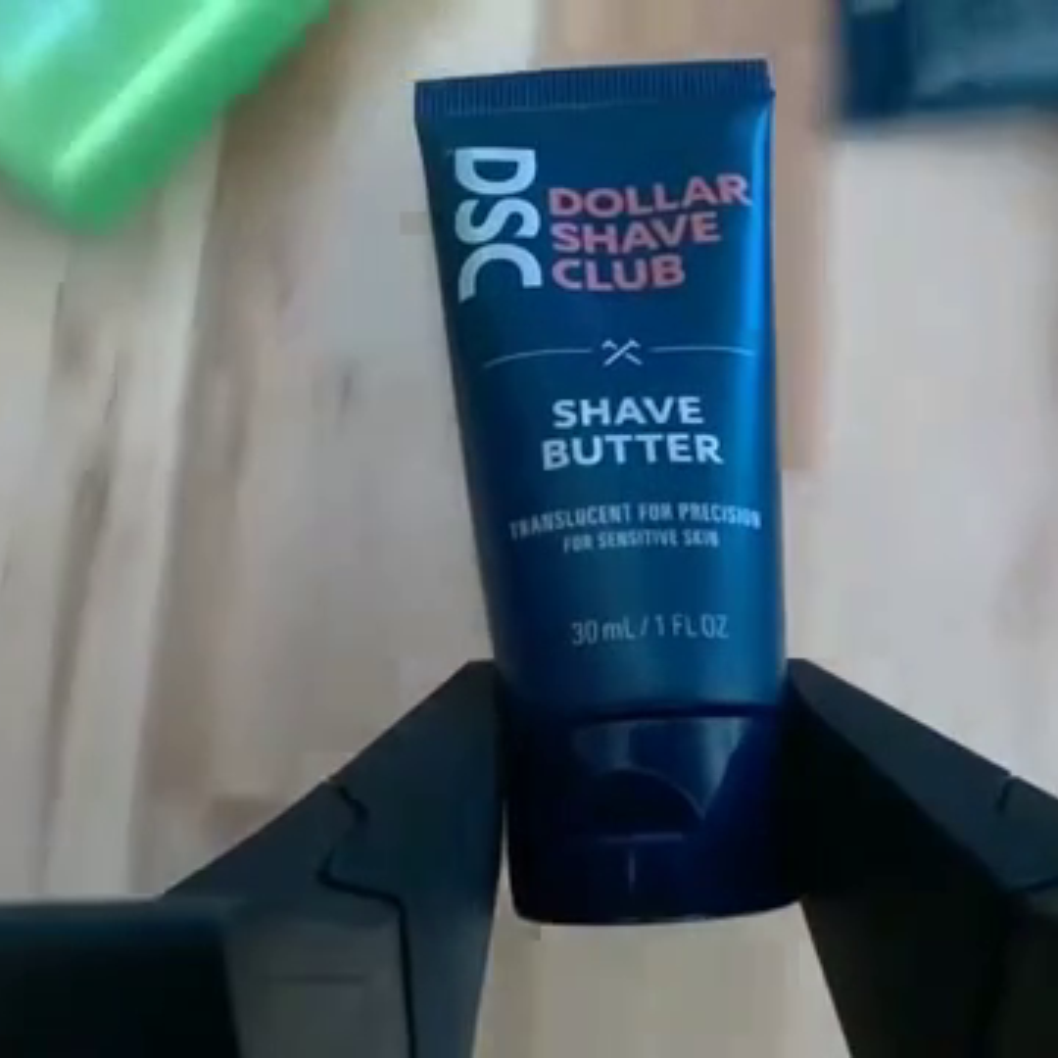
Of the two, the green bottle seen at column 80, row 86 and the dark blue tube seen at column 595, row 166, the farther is the green bottle.
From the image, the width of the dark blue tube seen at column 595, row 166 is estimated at 2.8 cm.
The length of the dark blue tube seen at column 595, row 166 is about 7.6 cm.
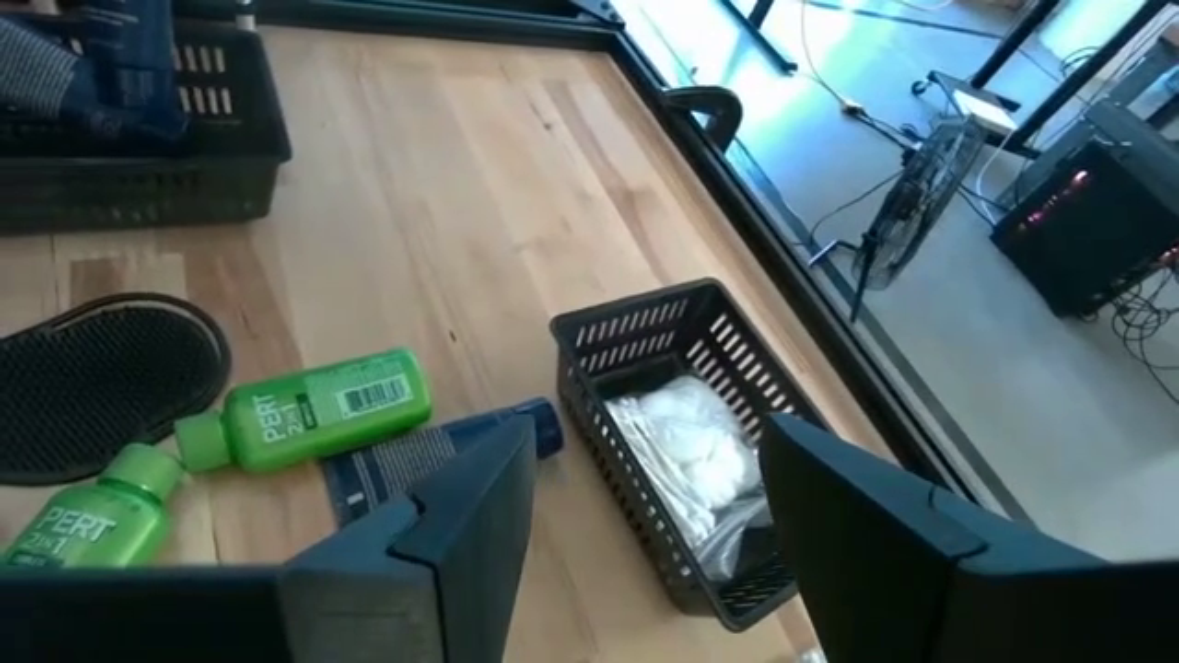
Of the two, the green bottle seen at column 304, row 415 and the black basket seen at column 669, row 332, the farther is the black basket.
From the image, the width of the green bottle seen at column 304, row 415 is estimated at 3.6 cm.
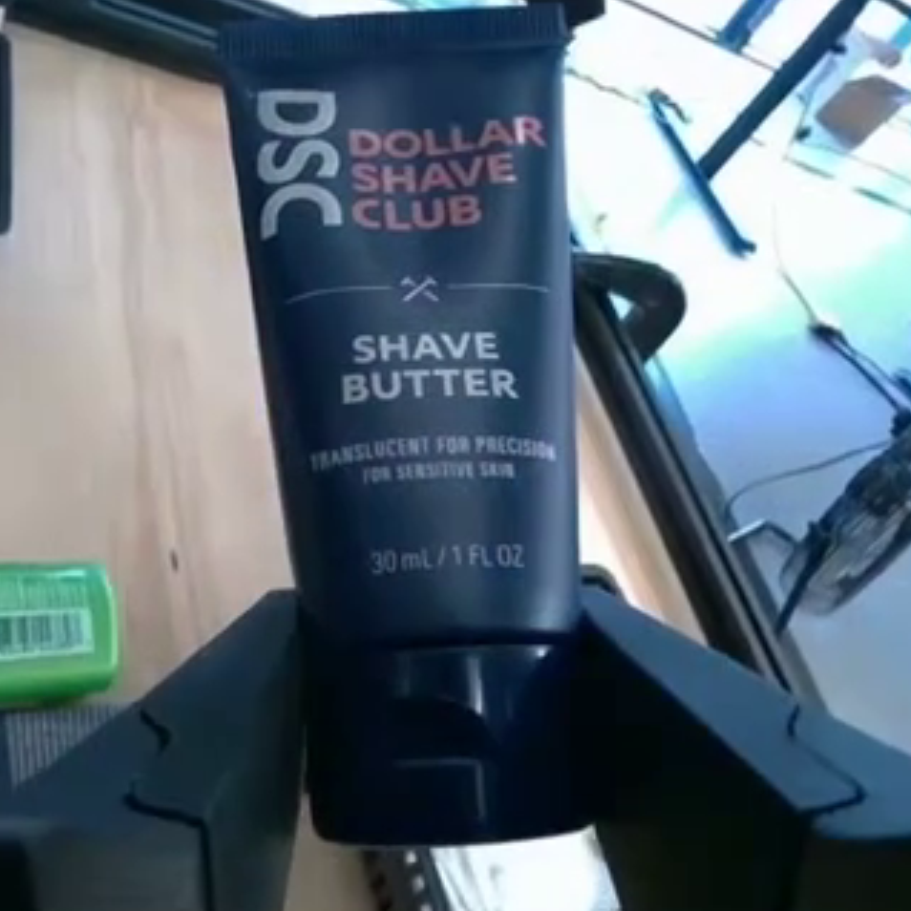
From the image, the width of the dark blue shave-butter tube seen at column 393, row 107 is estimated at 2.8 cm.
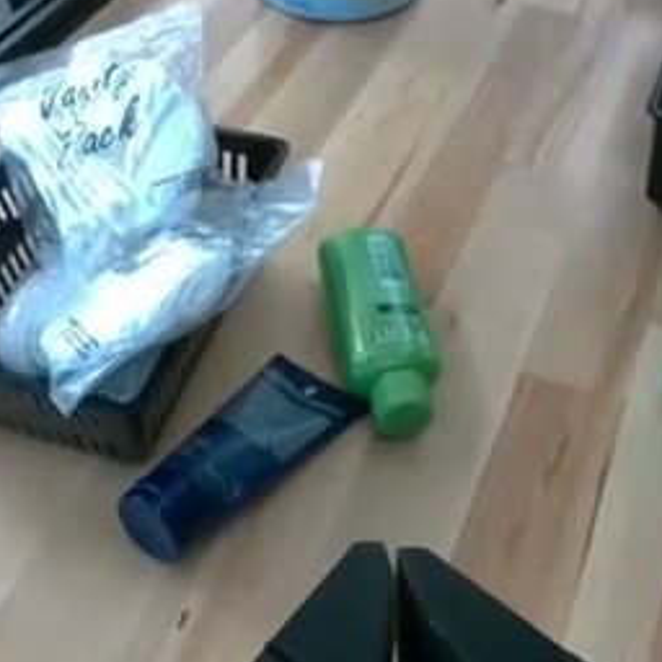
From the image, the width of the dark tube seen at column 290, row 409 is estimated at 3.5 cm.
